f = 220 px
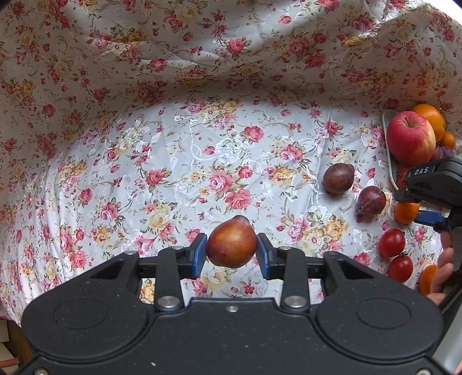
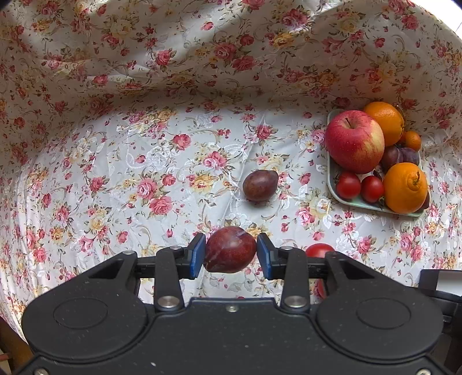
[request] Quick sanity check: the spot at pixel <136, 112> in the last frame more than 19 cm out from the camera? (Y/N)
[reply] Y
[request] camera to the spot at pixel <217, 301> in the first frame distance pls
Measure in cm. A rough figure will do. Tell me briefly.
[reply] About 6 cm.
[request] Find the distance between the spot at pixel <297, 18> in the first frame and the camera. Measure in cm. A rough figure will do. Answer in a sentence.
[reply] I'd say 18 cm.
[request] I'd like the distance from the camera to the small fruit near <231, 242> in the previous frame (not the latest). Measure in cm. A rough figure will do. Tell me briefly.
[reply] About 12 cm.
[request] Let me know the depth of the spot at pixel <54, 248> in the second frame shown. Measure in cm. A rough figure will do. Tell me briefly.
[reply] Roughly 23 cm from the viewpoint.
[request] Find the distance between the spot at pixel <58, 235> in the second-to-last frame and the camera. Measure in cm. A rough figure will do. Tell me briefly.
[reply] Depth: 23 cm.
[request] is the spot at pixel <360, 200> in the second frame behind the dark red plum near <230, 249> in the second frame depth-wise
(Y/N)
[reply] Y
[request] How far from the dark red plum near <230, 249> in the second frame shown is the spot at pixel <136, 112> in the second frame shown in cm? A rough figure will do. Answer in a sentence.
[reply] The distance is about 27 cm.
